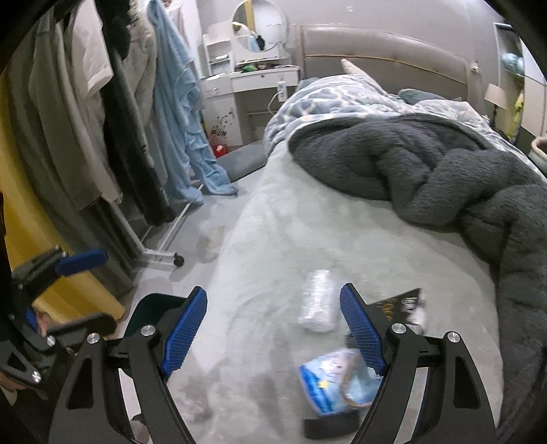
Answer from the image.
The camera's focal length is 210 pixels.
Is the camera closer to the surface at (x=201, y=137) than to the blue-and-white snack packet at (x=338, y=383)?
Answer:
no
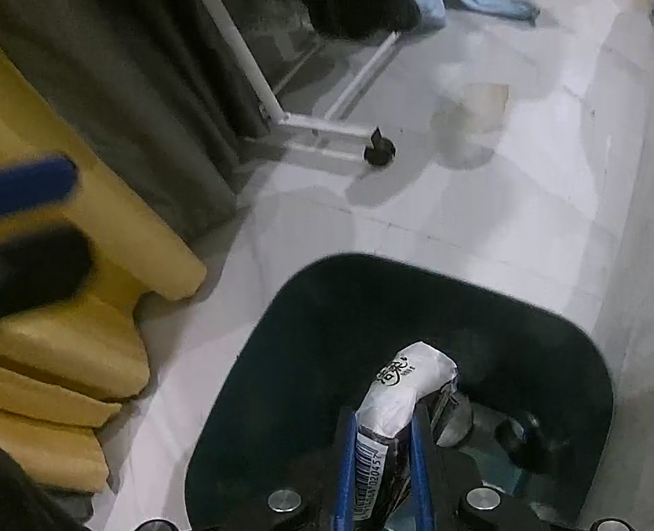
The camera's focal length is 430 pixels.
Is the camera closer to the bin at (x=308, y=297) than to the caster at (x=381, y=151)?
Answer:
yes
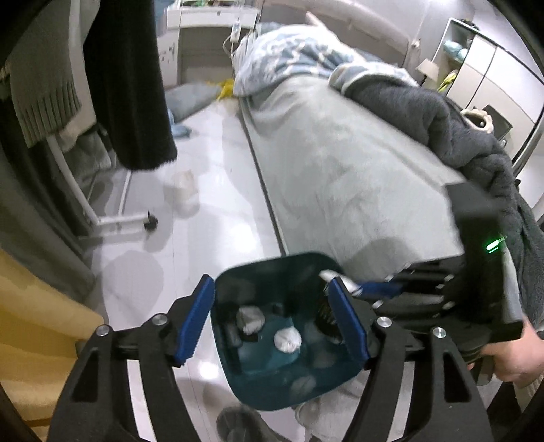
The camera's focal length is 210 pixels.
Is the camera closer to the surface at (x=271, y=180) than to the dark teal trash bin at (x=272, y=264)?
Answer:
no
